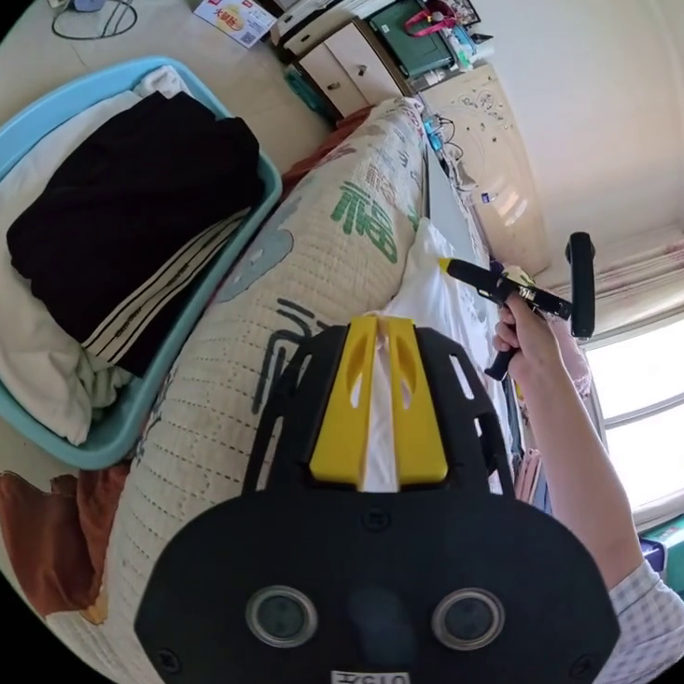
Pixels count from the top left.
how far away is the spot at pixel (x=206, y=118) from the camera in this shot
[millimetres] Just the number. 324
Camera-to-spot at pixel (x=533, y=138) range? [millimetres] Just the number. 1304
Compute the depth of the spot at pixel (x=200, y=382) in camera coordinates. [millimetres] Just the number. 148
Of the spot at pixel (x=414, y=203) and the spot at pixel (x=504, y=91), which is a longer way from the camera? spot at pixel (x=504, y=91)
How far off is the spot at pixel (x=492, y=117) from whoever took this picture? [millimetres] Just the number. 1273
